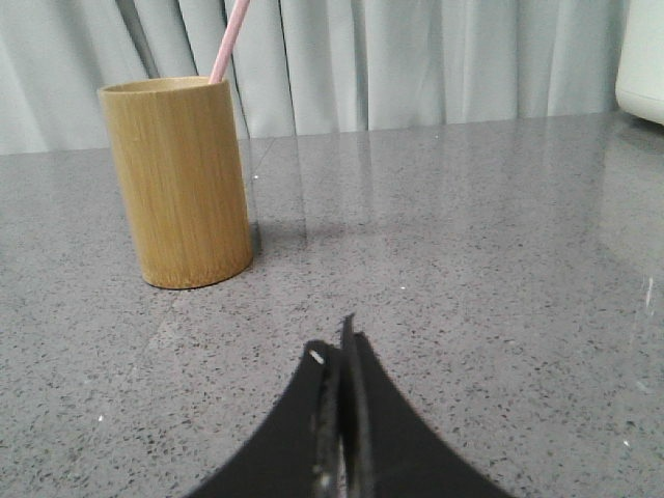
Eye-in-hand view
farther from viewpoint the surface at 479,334 vs the thin pale pink chopstick near 228,43:
thin pale pink chopstick near 228,43
closest to lens, the tall tan bamboo cylinder holder near 183,181 or the surface at 43,478:
surface at 43,478
depth reading for the surface at 641,405 (meters):
0.219
camera range to the surface at 304,403 (meters):
0.085
distance from camera to the surface at 580,248 (meters):
0.357
sensor-to-surface at 503,281 distance (meters):
0.323
